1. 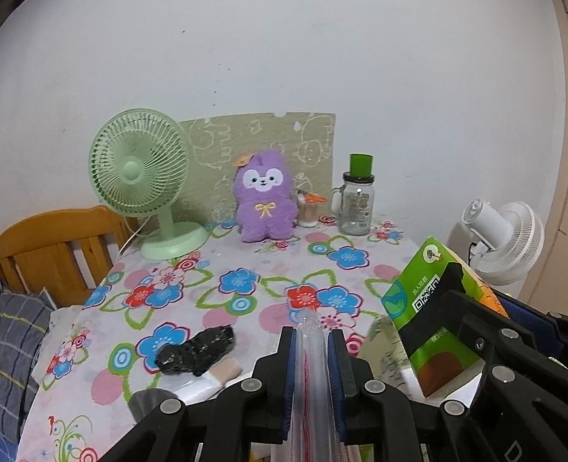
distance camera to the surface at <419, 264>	0.129 m
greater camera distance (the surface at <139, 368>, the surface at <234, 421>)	The surface at <139, 368>
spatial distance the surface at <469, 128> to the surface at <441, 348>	0.828 m
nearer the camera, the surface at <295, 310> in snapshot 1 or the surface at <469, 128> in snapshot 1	The surface at <295, 310> in snapshot 1
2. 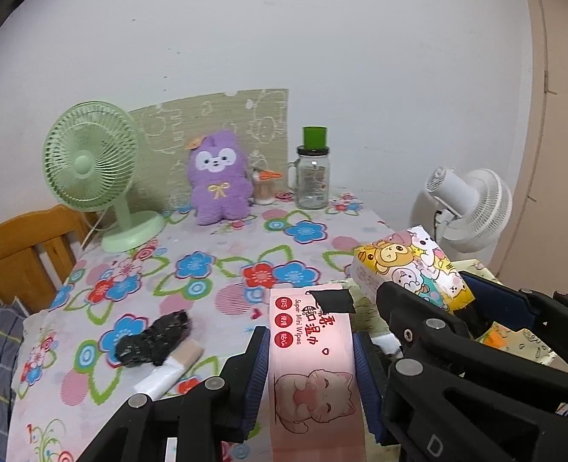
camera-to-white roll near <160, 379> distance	0.224 m
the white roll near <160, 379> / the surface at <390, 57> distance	0.857 m
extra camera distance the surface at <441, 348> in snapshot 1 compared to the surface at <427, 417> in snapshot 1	0.047 m
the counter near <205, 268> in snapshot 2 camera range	0.419 m
